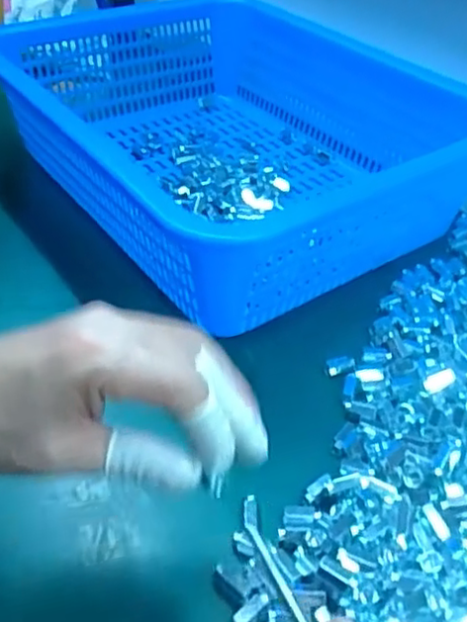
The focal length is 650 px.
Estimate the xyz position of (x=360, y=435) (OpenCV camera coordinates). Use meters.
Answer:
(0.082, 0.079, 0.436)

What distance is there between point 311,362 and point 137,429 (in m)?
0.221

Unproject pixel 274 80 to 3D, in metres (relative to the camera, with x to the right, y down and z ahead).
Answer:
(0.054, -0.301, 0.821)

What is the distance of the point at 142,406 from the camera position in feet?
0.996

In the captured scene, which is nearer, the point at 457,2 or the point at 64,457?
the point at 64,457

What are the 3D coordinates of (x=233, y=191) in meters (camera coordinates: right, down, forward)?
(0.000, -0.122, 0.655)

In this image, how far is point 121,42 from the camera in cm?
73.1

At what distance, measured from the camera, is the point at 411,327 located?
1.698ft

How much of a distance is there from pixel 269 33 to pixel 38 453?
64.4 cm

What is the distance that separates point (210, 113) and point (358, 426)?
491mm

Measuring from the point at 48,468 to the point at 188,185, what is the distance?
1.393 ft

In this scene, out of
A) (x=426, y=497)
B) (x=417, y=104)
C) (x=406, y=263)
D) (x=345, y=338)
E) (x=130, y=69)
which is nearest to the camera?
(x=426, y=497)

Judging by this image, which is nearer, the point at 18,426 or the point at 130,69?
the point at 18,426

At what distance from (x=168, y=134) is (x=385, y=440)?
464mm

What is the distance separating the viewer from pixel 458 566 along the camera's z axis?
353 mm

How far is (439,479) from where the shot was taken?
0.395 m

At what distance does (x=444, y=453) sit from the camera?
407 millimetres

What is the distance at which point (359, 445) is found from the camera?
42.9 centimetres

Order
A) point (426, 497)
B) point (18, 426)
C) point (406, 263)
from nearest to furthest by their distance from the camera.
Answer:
point (18, 426) → point (426, 497) → point (406, 263)

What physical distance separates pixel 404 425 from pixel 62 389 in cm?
24.0

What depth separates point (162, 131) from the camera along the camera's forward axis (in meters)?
0.756

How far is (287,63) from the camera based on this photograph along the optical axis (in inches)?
31.15

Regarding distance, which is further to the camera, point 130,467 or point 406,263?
point 406,263
